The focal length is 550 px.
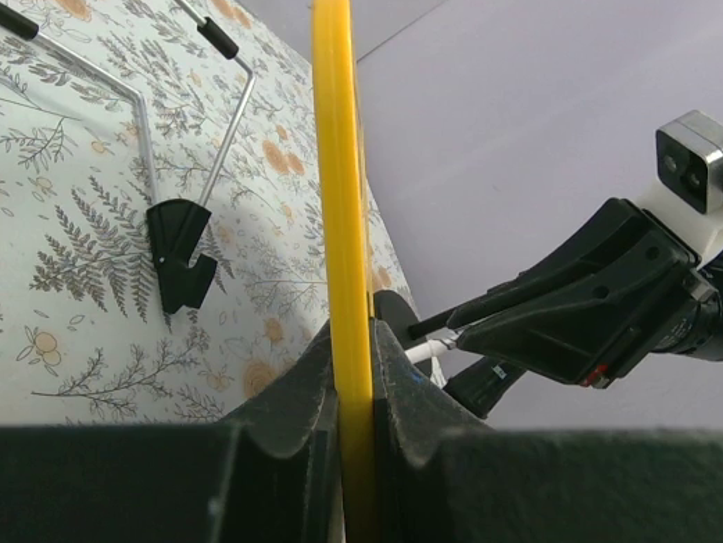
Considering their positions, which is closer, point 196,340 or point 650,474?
point 650,474

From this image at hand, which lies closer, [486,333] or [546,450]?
[546,450]

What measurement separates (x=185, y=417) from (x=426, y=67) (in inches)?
26.49

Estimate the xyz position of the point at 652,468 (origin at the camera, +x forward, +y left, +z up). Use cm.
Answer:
(3.2, -1.7, -1.2)

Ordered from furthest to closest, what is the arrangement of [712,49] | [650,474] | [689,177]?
[712,49]
[689,177]
[650,474]

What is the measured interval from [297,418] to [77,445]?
52mm

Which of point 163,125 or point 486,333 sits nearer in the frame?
point 486,333

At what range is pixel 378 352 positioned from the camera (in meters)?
0.118

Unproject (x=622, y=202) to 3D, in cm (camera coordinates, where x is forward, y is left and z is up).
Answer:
(31.3, -15.1, 4.0)

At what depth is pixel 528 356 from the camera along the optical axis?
12.32 inches

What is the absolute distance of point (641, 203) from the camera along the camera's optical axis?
0.318 meters

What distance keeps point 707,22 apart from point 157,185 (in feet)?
2.177

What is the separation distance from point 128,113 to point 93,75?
31 mm

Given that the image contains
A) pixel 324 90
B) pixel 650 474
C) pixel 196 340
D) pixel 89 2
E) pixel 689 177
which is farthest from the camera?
pixel 89 2

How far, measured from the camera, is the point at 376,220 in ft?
2.423

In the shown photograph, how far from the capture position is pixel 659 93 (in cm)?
65.9

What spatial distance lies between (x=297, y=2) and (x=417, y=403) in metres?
0.753

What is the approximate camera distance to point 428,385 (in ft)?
0.323

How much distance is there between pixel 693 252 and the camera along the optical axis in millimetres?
289

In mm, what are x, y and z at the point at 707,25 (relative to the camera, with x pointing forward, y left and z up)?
(642, -415, 295)

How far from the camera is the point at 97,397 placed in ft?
0.848

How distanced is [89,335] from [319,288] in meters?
0.256

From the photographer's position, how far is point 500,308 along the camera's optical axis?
0.313 meters
